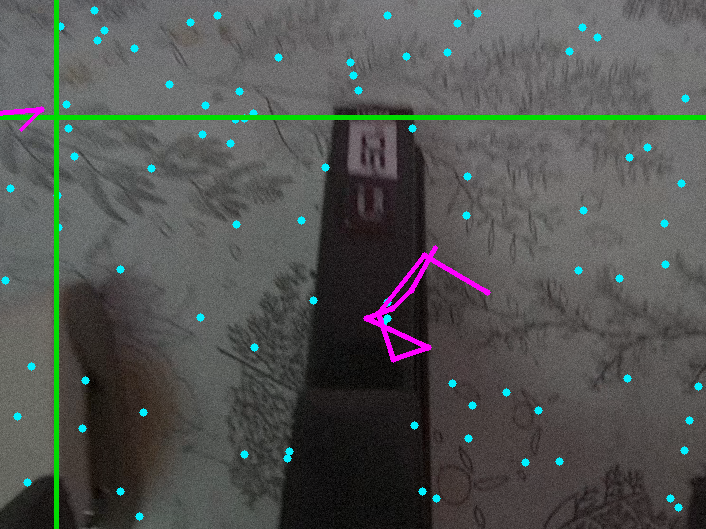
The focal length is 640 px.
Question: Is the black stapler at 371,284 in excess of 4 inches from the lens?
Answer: Yep

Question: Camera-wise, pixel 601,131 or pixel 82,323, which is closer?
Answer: Pixel 82,323

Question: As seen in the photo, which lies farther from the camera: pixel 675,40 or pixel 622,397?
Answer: Pixel 675,40

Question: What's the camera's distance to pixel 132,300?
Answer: Roughly 8.0 inches

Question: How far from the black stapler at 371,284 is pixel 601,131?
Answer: Roughly 4.0 inches

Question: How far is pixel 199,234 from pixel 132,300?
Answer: Roughly 1.1 inches

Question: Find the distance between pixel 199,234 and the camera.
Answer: Roughly 8.2 inches

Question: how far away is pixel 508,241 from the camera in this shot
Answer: Roughly 7.9 inches

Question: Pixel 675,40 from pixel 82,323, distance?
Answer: Roughly 8.4 inches

